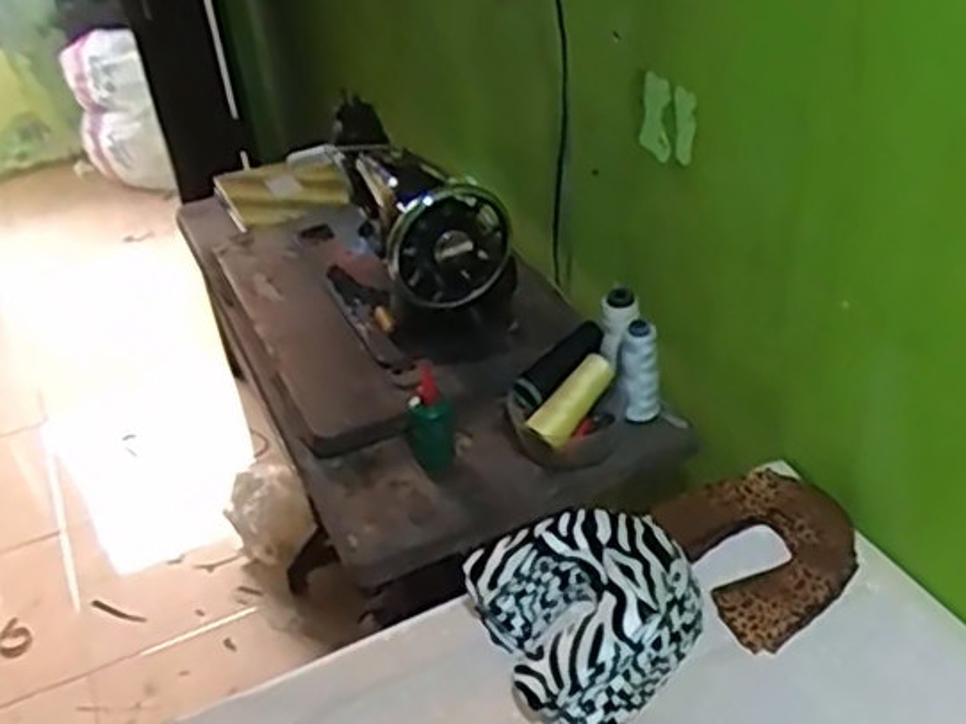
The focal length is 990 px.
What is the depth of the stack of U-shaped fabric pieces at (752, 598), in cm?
89.5
